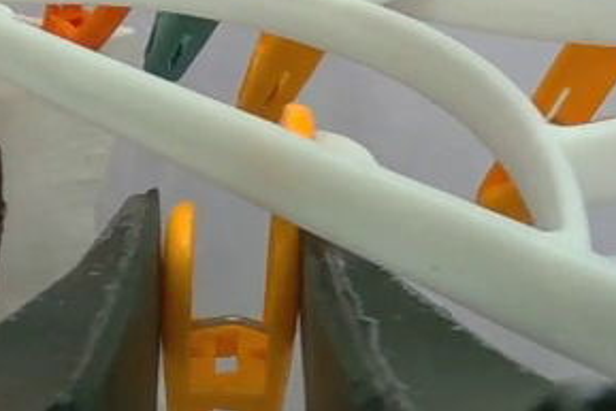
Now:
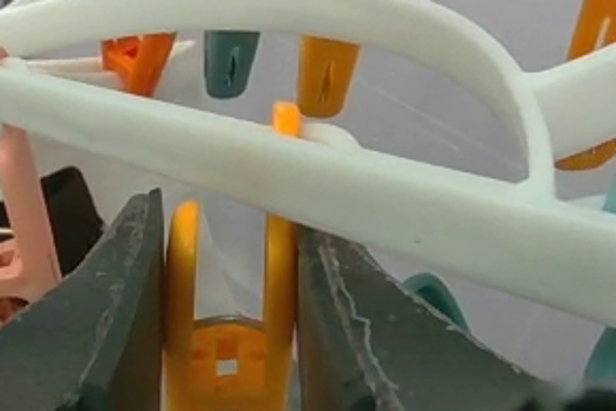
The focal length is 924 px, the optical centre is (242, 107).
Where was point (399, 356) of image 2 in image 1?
on the gripper
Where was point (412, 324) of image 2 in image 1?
on the gripper
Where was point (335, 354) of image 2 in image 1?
on the gripper
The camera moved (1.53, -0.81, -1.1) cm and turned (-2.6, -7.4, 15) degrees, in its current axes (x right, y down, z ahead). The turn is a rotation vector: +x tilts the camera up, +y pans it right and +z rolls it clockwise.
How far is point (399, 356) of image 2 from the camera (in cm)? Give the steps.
Match in image 1: it moves with the camera, so can't triangulate
Depth by eye ≈ 8.2 cm
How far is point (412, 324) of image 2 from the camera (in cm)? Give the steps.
Match in image 1: it moves with the camera, so can't triangulate
Depth by eye ≈ 9.1 cm
